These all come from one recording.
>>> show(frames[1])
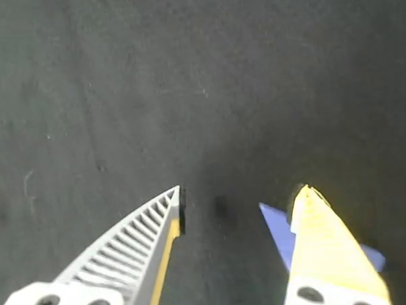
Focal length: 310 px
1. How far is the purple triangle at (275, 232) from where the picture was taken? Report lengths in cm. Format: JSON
{"answer_cm": 12.4}
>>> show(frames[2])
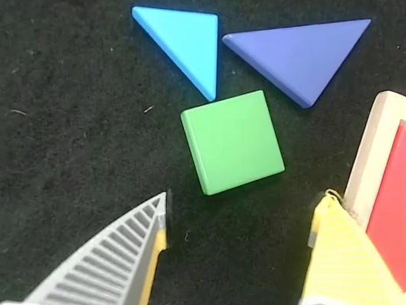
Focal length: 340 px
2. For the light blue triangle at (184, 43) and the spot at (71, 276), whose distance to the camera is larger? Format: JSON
{"answer": "light blue triangle at (184, 43)"}
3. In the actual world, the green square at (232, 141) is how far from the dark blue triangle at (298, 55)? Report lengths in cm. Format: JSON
{"answer_cm": 4.6}
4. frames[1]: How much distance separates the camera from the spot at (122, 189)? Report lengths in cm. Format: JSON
{"answer_cm": 13.8}
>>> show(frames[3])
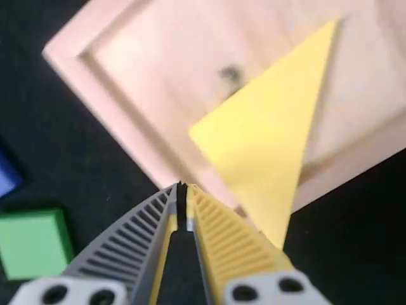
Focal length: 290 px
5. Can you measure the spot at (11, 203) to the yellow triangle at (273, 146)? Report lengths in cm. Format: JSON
{"answer_cm": 13.3}
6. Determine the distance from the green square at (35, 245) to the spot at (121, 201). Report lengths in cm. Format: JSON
{"answer_cm": 4.9}
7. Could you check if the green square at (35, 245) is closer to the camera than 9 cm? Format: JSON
{"answer": false}
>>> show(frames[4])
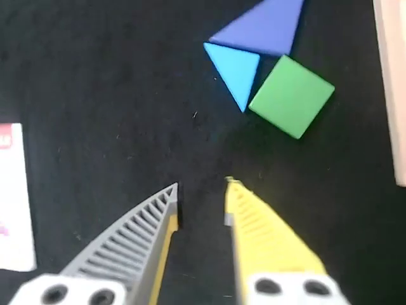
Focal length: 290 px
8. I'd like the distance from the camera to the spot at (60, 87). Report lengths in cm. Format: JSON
{"answer_cm": 19.1}
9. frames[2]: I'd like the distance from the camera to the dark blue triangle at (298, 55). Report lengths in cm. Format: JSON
{"answer_cm": 14.6}
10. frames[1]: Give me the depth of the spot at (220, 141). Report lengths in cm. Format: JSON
{"answer_cm": 13.0}
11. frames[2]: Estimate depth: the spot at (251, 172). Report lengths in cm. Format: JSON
{"answer_cm": 14.2}
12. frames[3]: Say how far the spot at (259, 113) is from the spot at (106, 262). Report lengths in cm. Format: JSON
{"answer_cm": 8.1}
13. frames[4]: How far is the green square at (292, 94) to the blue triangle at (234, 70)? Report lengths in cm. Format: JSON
{"answer_cm": 3.6}
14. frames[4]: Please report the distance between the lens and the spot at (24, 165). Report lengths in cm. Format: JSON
{"answer_cm": 19.8}
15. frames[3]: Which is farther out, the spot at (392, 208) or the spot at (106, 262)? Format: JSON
{"answer": "spot at (392, 208)"}
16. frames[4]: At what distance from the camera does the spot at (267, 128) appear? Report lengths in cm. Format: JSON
{"answer_cm": 17.4}
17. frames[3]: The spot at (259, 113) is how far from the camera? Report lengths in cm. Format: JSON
{"answer_cm": 12.2}
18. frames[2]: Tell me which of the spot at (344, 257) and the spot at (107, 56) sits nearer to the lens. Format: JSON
{"answer": "spot at (344, 257)"}
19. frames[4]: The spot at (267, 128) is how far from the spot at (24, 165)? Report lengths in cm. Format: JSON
{"answer_cm": 16.4}
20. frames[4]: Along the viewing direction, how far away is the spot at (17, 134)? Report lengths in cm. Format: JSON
{"answer_cm": 19.7}
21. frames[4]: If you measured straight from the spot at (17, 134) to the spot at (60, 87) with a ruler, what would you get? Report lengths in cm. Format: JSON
{"answer_cm": 4.5}
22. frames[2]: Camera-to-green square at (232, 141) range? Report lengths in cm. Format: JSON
{"answer_cm": 14.0}
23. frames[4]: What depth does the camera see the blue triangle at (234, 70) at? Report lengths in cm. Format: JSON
{"answer_cm": 17.2}
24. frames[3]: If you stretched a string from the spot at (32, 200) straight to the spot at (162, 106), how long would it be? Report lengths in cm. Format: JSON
{"answer_cm": 8.4}
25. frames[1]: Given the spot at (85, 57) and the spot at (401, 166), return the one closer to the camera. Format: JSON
{"answer": "spot at (401, 166)"}
